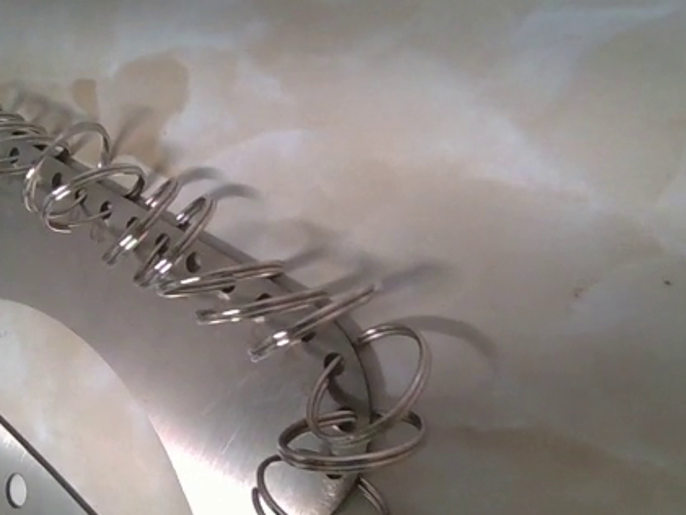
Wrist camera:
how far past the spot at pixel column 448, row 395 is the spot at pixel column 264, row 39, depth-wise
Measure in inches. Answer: 1.3 inches
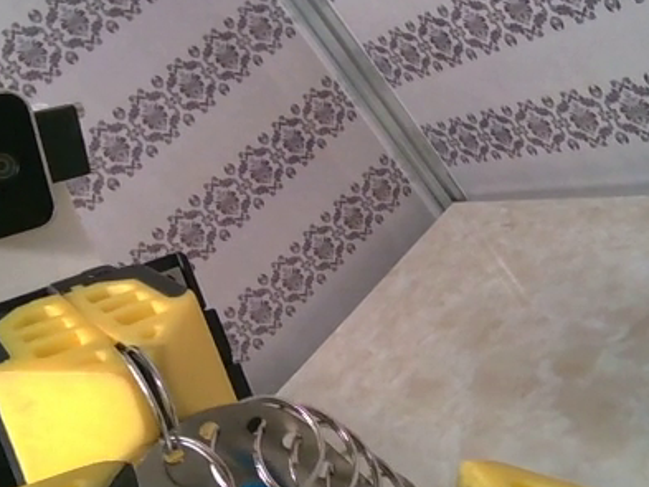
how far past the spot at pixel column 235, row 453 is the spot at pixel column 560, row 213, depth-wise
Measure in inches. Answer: 22.5 inches
